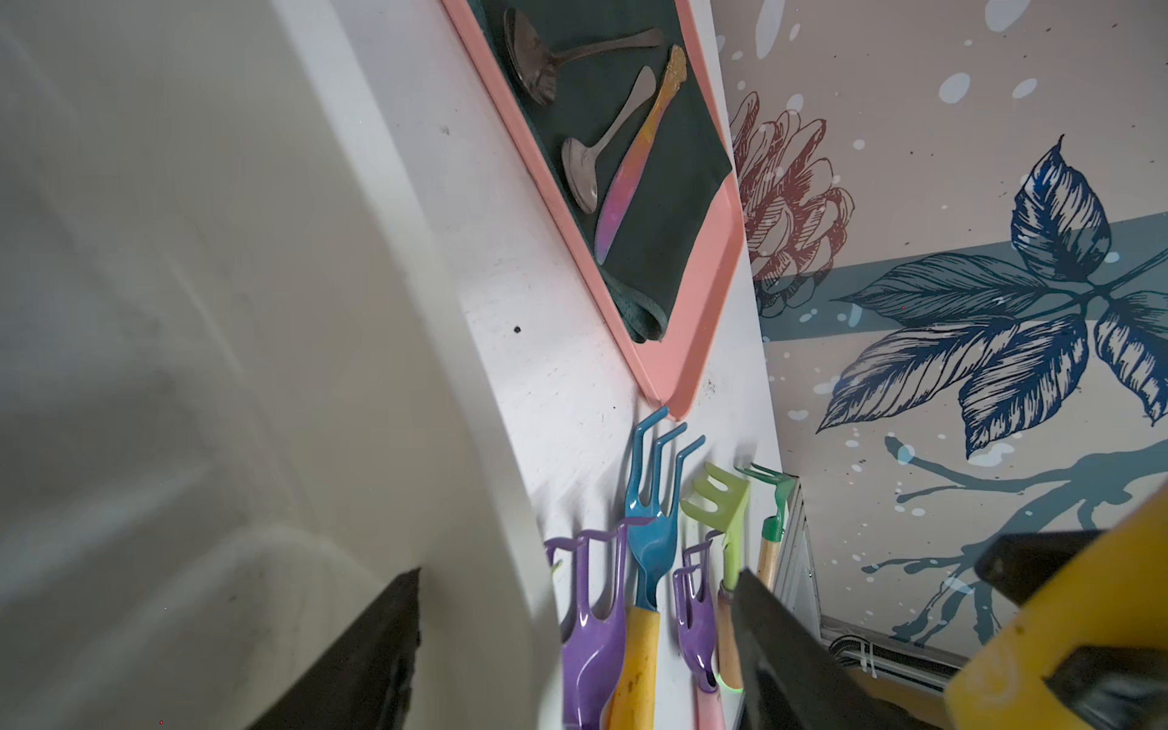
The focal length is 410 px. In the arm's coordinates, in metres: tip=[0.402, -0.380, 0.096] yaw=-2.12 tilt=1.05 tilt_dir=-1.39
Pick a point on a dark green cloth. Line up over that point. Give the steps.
Dark green cloth: at (687, 168)
Spot straight below the gripper: (402, 535)
Offset right in the image ~ 0.217 m
Offset up in the image ~ 0.226 m
Image right, in the arm's axes = (cos(yaw), sin(yaw)) = (cos(-2.12), sin(-2.12)) = (-0.522, -0.853)
Image up, in the arm's axes = (-sin(yaw), cos(yaw)) = (0.853, -0.522)
Move = offset right * image right + offset up * image up = 0.217 * (-0.522, -0.853) + 0.226 * (0.853, -0.522) = (0.080, -0.303) m
Goal = tip + move = (0.402, -0.380) + (0.080, -0.303) = (0.482, -0.683) m
Distance to move = sqrt(0.080**2 + (-0.303)**2) = 0.313 m
Lined up before moving (within 0.02 m)? 0.313 >= 0.02, so no
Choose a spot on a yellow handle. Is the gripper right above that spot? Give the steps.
Yellow handle: at (634, 701)
Spot straight below the gripper: (402, 535)
Offset right in the image ~ 0.135 m
Offset up in the image ~ -0.106 m
Image right, in the arm's axes = (cos(yaw), sin(yaw)) = (cos(-2.12), sin(-2.12)) = (-0.522, -0.853)
Image up, in the arm's axes = (-sin(yaw), cos(yaw)) = (0.853, -0.522)
Move = offset right * image right + offset up * image up = 0.135 * (-0.522, -0.853) + (-0.106) * (0.853, -0.522) = (-0.161, -0.060) m
Goal = tip + move = (0.402, -0.380) + (-0.161, -0.060) = (0.241, -0.440) m
Distance to move = sqrt((-0.161)**2 + (-0.060)**2) = 0.172 m
Lined up (within 0.02 m)? 0.172 >= 0.02, so no
